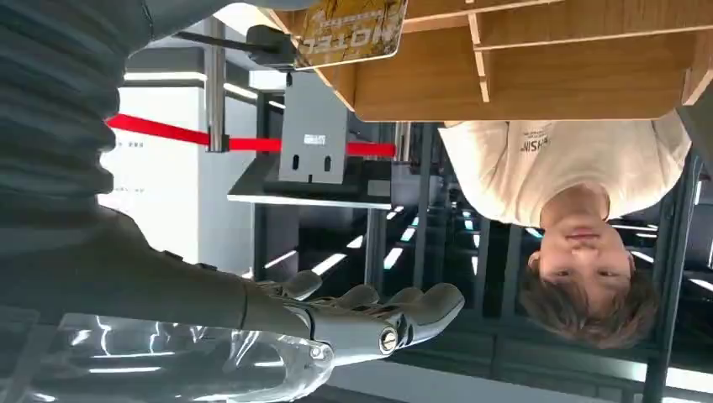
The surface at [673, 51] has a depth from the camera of 0.2 meters.
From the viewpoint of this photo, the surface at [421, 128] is 3.7 meters away.
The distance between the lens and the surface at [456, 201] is 3.6 meters.
